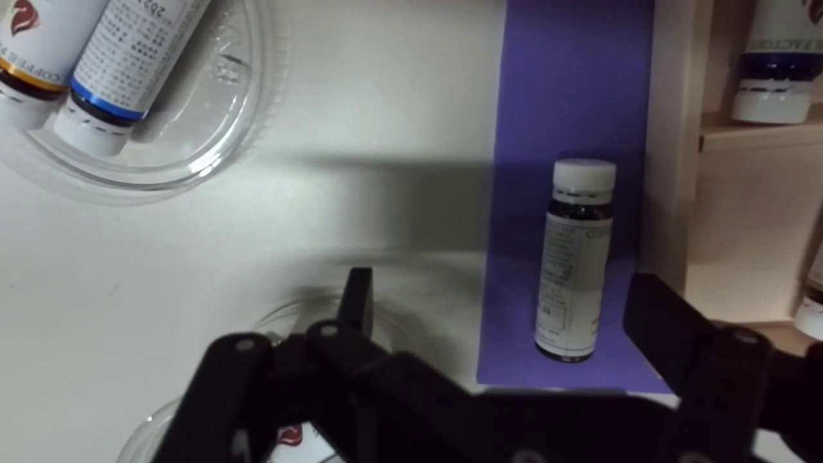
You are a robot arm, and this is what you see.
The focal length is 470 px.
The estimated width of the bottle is 1 inch.
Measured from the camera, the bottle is 7 inches away.
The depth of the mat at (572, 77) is 7 inches.
